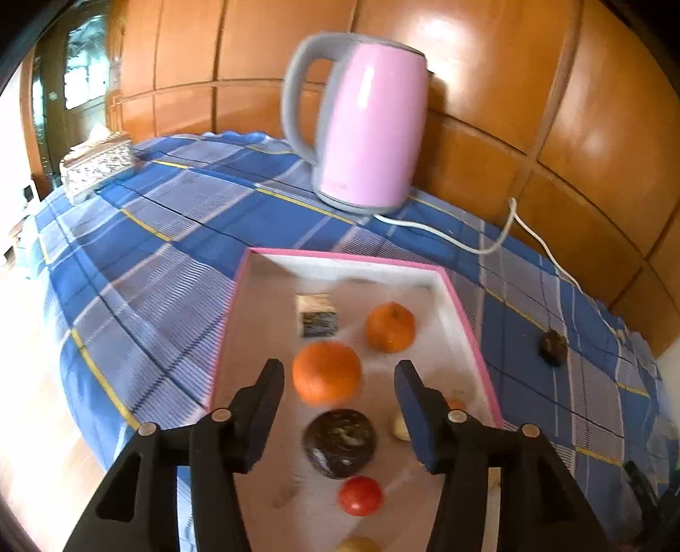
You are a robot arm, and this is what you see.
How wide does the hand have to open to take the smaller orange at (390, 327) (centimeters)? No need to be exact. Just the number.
4
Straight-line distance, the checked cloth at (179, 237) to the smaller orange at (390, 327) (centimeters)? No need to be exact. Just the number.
26
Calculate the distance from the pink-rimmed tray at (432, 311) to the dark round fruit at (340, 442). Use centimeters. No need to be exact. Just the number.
16
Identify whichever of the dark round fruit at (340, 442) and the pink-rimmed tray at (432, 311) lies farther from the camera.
pink-rimmed tray
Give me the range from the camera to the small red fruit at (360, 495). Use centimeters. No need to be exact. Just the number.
11
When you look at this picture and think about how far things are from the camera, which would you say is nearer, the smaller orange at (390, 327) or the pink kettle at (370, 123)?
smaller orange
